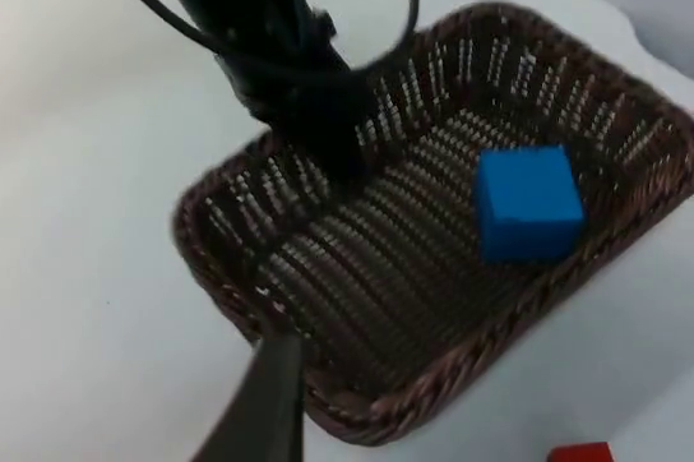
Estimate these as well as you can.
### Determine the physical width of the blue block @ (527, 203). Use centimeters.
6.4 centimeters.

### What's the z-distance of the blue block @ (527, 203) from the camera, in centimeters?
48.7 centimeters.

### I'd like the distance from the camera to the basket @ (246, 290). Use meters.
0.483 meters.

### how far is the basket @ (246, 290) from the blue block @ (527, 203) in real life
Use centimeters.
18.3 centimeters.

